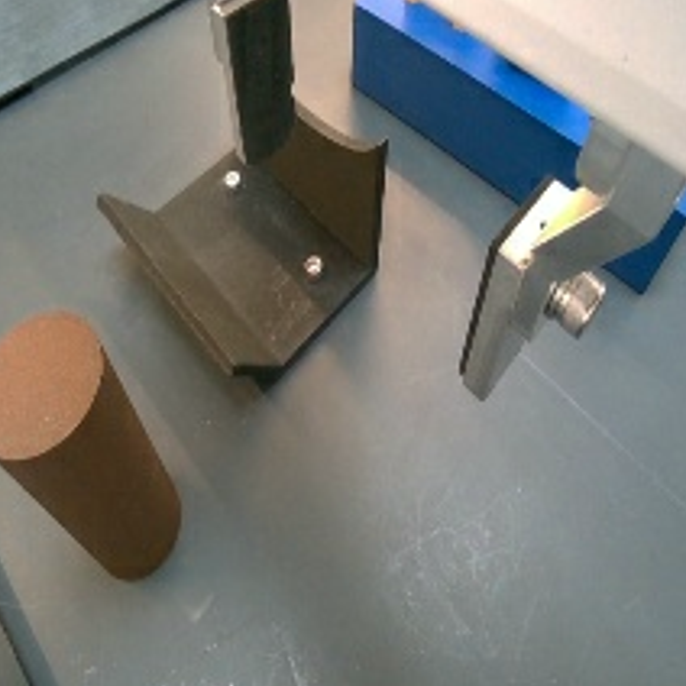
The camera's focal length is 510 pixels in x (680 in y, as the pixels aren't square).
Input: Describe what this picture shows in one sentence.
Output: A robot gripper is held above a grey surface with a brown cylinder, a dark angled fixture and a blue block on it.
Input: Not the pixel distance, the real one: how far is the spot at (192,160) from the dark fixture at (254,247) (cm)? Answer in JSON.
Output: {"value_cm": 8.1}
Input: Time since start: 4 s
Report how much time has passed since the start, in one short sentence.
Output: 4 seconds have passed since the start.
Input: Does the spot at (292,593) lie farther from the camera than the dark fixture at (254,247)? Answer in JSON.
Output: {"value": false}
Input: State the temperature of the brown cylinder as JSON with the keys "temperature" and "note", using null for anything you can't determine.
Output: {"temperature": null, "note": "The temperature can't be told from a photo."}
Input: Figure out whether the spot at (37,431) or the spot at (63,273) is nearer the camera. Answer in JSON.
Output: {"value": "spot at (37,431)"}
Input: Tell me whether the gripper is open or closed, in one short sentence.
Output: The gripper is open.
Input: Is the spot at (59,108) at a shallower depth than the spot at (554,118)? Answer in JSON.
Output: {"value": false}
